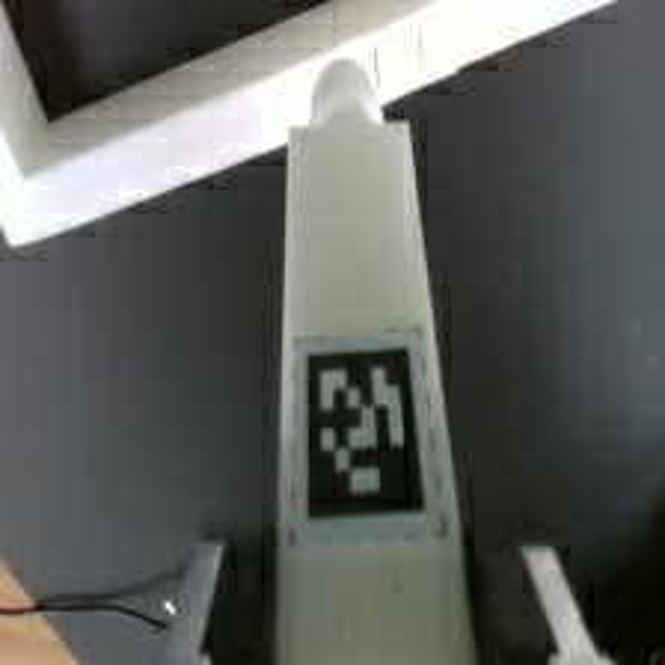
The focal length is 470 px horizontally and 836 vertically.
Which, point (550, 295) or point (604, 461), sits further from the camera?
point (604, 461)

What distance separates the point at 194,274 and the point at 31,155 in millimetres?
90

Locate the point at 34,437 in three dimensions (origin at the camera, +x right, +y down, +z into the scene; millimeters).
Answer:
(-214, 44, 333)

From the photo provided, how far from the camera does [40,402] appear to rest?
1.051ft

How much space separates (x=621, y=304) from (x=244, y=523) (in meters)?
0.29

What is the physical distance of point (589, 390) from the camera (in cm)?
35.1

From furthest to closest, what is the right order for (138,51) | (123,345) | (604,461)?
(604,461), (123,345), (138,51)

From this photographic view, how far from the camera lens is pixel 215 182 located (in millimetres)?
263

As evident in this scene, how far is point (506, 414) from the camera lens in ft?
1.17

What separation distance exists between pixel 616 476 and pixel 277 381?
289 mm

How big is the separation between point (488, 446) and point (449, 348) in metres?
0.07

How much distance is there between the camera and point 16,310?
0.29 metres

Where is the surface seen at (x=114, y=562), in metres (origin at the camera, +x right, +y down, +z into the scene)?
(-0.188, 0.112, 0.398)

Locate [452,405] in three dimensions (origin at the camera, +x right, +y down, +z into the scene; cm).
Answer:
(8.6, 3.3, 34.7)

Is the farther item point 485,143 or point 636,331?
point 636,331

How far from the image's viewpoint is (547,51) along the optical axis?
0.24m

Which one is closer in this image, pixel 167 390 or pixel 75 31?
pixel 75 31

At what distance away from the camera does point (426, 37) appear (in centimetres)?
20.7

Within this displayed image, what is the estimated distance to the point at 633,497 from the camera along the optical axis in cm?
41.0

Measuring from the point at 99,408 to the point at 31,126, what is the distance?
0.13m

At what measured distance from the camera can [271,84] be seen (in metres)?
0.21

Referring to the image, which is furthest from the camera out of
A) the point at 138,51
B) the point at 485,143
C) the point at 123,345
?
the point at 123,345

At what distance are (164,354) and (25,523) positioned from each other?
0.17m
